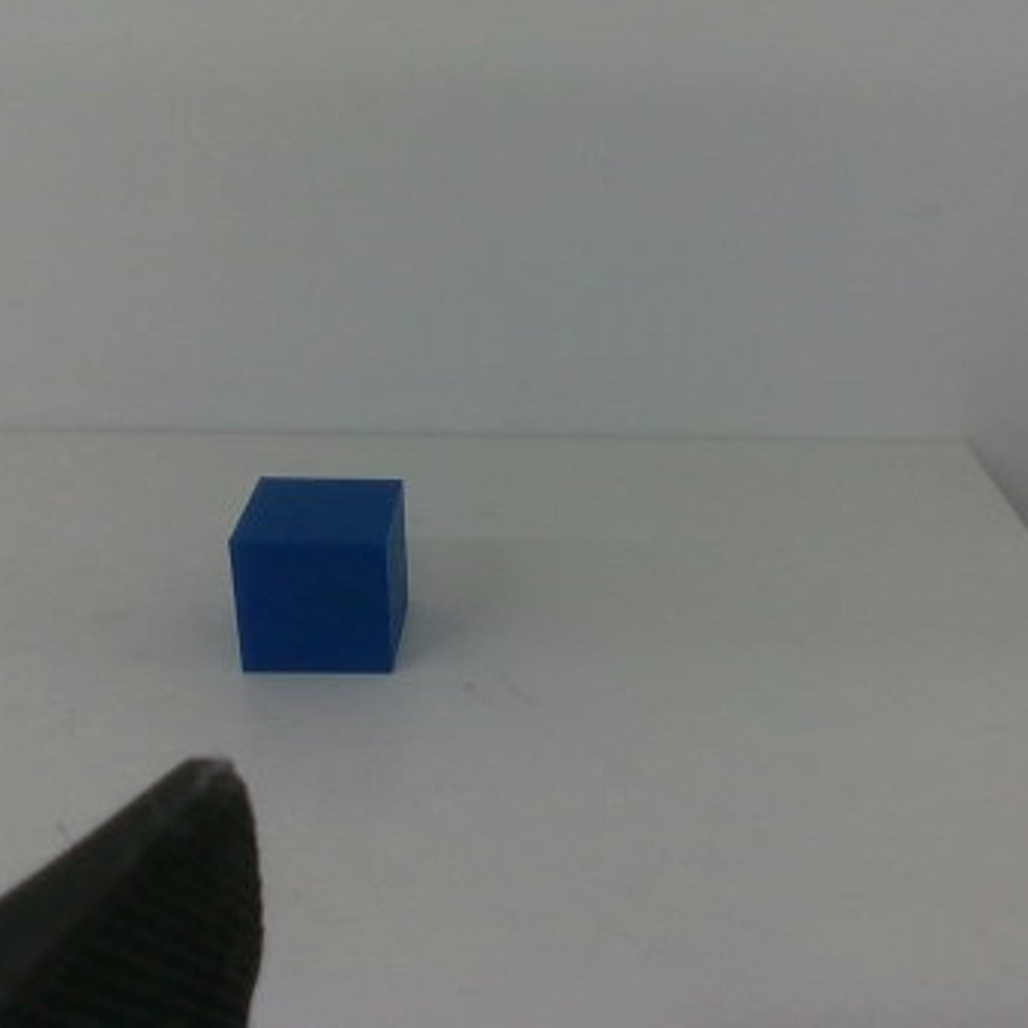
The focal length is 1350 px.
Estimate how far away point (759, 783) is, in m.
0.416
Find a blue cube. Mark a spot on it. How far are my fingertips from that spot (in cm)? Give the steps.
Where the fingertips would meet: at (678, 846), depth ~ 11.9 cm
Blue cube: at (316, 573), depth ~ 44.6 cm
Forward = object depth - fingertip depth = 44.6 - 11.9 = 32.7 cm
Right of the fingertips ~ -10.1 cm
Down from the fingertips ~ -0.2 cm
Total distance = sqrt(forward**2 + right**2 + down**2) = sqrt(32.7**2 + (-10.1)**2 + (-0.2)**2) = 34.2 cm
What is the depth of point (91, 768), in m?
0.416
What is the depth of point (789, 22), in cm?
59.2
